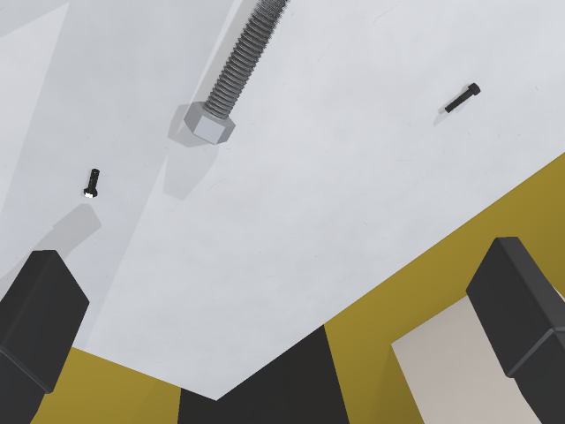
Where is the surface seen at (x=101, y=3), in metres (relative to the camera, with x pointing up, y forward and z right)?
(0.136, 0.240, -0.119)

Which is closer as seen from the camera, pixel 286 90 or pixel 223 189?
pixel 286 90

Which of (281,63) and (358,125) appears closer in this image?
(281,63)

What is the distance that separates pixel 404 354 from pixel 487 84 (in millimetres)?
1680

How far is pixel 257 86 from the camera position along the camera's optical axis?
11.09 inches

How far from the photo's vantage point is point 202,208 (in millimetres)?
338

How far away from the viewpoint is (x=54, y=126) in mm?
280

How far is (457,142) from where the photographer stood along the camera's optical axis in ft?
1.088

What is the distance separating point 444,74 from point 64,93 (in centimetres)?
29.2

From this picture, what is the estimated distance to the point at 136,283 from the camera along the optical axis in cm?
37.9

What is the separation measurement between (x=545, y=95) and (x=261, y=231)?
27.8 cm

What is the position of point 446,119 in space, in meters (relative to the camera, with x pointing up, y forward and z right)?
(0.080, 0.317, 0.142)

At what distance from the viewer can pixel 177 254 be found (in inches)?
14.36

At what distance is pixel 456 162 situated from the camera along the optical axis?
1.128ft

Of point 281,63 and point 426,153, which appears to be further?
point 426,153

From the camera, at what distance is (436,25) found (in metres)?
0.273

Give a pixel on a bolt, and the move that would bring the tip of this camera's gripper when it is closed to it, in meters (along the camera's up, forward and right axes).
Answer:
[234,76], offset (0.109, 0.161, -0.032)

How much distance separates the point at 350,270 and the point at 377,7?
0.257 m
